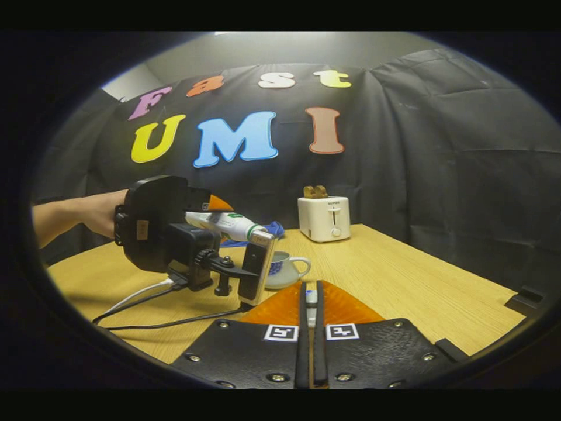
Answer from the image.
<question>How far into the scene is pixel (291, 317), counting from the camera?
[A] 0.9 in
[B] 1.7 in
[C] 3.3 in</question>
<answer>[C]</answer>
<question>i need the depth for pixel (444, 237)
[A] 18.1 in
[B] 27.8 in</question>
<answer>[A]</answer>
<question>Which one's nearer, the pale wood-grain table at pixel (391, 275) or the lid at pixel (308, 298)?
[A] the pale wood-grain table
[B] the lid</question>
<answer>[B]</answer>
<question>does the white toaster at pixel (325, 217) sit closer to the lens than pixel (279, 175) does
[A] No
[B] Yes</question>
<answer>[B]</answer>
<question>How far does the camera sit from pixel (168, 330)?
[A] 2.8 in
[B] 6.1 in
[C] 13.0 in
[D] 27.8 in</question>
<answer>[B]</answer>
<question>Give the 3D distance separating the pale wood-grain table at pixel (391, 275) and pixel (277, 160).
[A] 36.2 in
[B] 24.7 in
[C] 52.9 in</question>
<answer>[B]</answer>
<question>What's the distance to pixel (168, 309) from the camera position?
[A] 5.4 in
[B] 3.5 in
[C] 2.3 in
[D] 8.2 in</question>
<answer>[D]</answer>
